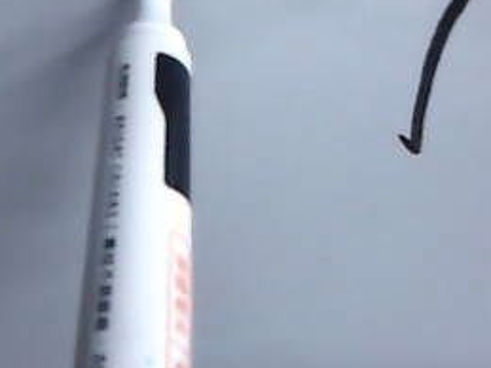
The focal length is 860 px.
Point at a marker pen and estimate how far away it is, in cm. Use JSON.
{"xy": [133, 321], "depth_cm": 10.8}
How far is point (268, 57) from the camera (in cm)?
17.3
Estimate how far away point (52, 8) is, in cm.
19.0
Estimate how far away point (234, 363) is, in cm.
21.2
